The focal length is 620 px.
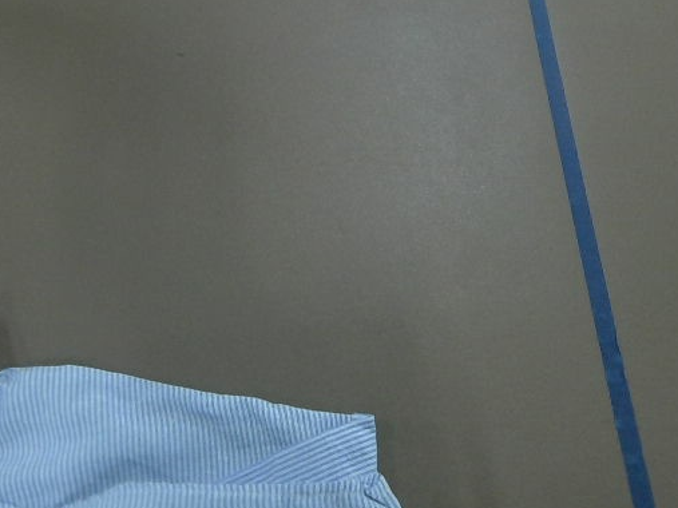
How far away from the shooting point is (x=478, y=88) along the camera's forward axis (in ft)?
1.15

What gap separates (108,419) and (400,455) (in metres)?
0.14

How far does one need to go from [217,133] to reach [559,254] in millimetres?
197

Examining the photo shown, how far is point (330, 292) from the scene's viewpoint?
315 mm

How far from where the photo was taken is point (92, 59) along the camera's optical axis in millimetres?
362

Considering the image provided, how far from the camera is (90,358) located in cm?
30.8

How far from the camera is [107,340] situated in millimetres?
310

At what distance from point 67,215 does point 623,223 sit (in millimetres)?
295

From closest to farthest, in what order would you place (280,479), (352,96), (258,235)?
(280,479) < (258,235) < (352,96)

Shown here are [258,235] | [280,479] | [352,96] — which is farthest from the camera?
[352,96]

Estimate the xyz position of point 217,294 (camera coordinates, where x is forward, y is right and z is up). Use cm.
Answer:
(31.6, -6.2, -2.1)

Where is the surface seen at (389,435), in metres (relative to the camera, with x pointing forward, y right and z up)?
(0.294, 0.024, -0.086)

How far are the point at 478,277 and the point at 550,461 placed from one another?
0.09 metres

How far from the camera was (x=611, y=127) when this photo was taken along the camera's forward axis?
13.45 inches

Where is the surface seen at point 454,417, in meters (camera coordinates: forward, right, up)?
(0.295, 0.055, -0.078)

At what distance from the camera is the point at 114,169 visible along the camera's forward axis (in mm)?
339

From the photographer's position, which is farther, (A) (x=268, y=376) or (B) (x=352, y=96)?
(B) (x=352, y=96)

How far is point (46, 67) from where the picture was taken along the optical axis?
36.1cm

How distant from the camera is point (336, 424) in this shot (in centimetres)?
29.3

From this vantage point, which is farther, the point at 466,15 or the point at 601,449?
the point at 466,15

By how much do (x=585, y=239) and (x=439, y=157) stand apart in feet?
0.29

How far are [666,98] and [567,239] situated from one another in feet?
0.36

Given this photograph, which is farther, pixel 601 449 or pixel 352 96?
pixel 352 96
